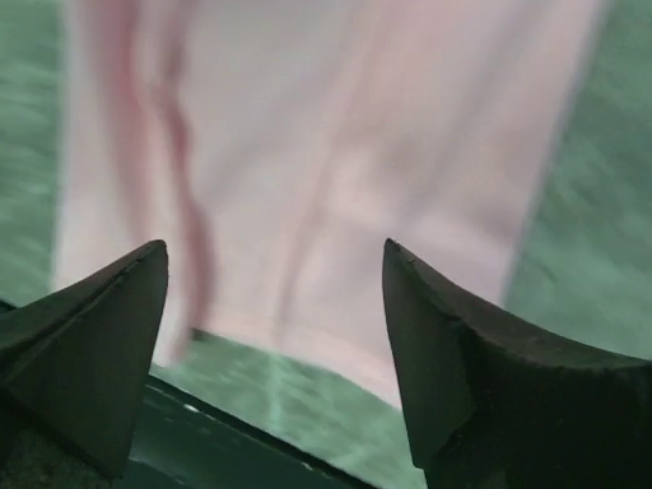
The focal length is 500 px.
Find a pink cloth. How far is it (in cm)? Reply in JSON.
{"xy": [315, 73], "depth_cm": 22.4}
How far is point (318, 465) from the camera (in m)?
0.294
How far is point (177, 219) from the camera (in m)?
0.273
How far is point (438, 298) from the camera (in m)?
0.098
